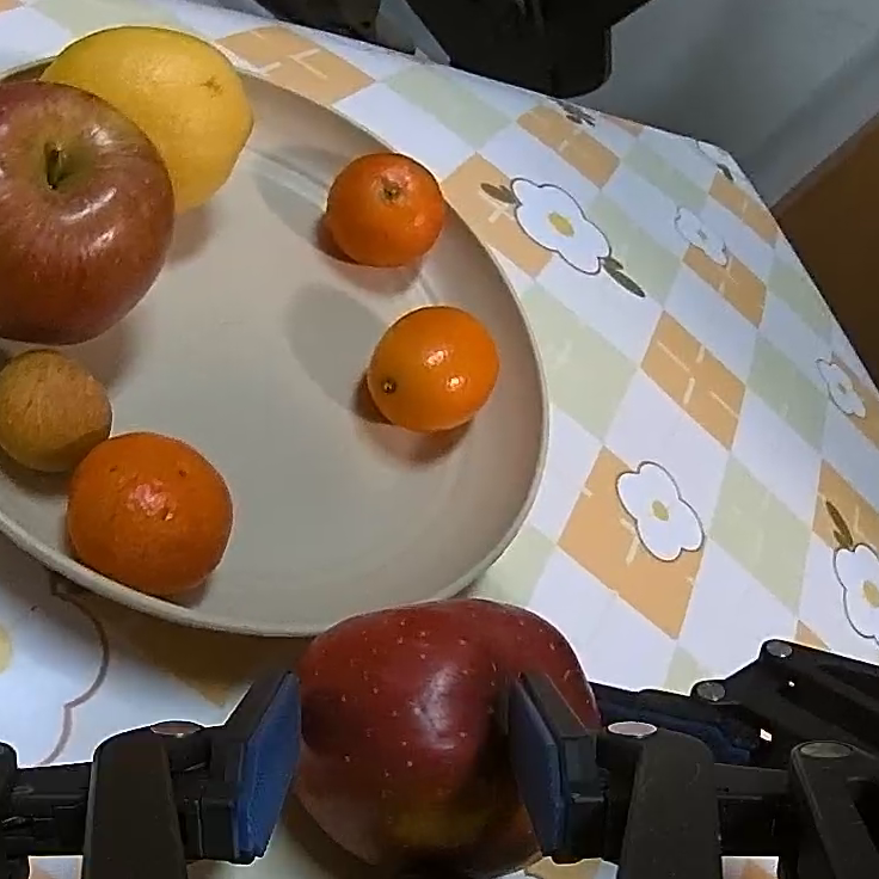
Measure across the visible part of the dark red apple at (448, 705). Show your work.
Actual size ≈ 4.8 cm
Endpoints: (447, 860), (450, 599)
Apparent size = √((450 − 447)² + (860 − 599)²) = 261 px
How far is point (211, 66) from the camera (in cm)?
21.8
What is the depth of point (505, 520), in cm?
23.8
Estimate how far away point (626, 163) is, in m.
0.46
